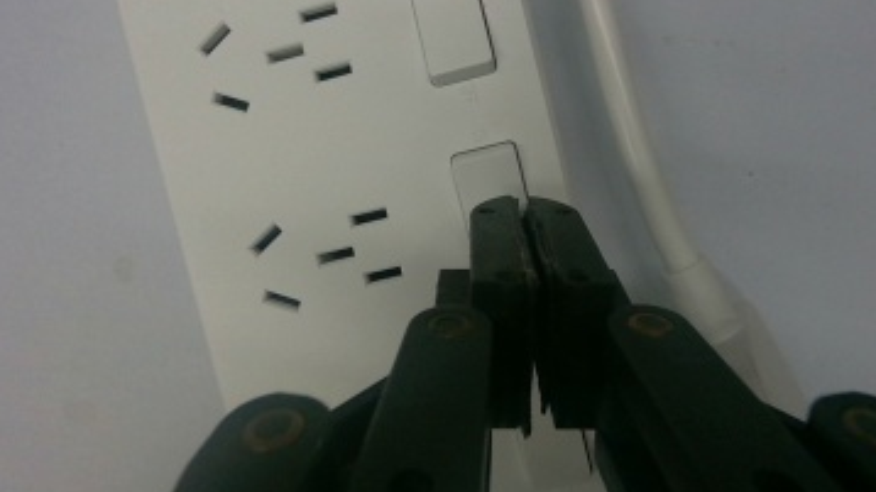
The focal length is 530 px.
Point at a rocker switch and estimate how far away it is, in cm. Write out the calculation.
Position in the image: (488, 177)
Opposite edges: (458, 195), (522, 178)
Span in pixels = √((522 − 458)² + (195 − 178)²) = 66 px
Physical span ≈ 1.4 cm
Depth = focal length × physical span / span in pixels = 530 × 1.4 / 66 = 11.2 cm
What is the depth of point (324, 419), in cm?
5.6
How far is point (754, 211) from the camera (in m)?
0.132
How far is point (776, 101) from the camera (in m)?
0.130
